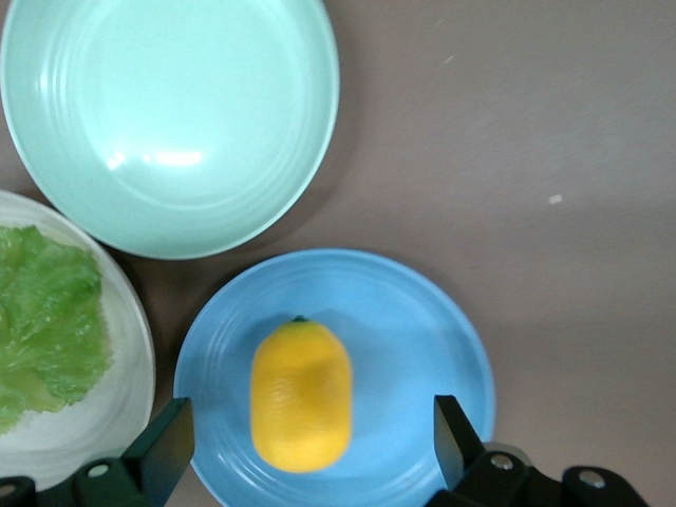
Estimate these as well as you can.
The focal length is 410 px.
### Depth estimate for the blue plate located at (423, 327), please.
It's roughly 25.5 cm from the lens.

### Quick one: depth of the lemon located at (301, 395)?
Approximately 21.9 cm.

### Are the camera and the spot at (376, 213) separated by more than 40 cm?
No.

